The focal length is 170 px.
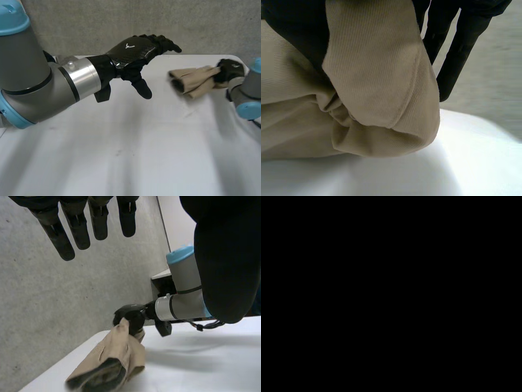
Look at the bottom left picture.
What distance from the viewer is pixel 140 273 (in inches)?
62.30

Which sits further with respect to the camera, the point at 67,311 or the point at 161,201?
the point at 161,201

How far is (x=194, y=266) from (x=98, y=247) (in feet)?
2.79

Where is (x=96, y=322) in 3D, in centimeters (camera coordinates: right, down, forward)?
(-19.7, 16.5, 95.5)

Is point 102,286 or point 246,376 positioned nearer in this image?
point 246,376

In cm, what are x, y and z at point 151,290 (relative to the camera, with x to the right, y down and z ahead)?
(21.7, -4.0, 174.4)

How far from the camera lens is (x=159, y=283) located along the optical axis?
1995 mm

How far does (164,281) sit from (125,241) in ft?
2.39

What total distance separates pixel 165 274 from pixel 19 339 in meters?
1.44

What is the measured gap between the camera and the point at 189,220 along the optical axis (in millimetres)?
2096

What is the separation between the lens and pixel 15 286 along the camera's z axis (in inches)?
24.33

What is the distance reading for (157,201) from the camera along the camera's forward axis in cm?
241.3

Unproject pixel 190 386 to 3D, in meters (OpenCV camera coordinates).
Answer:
(0.133, 0.206, 0.364)

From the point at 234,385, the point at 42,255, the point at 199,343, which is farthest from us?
the point at 42,255

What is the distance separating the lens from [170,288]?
75.75 inches

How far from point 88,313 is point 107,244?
53.8 centimetres

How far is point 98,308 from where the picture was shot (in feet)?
3.26

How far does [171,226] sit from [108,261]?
1422 millimetres

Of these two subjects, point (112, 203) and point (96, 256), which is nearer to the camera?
point (96, 256)

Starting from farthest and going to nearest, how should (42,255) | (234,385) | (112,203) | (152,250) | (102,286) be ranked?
(152,250) > (112,203) > (102,286) > (42,255) > (234,385)

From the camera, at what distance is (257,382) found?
1.071ft

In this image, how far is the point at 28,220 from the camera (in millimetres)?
707

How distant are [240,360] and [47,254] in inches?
32.17
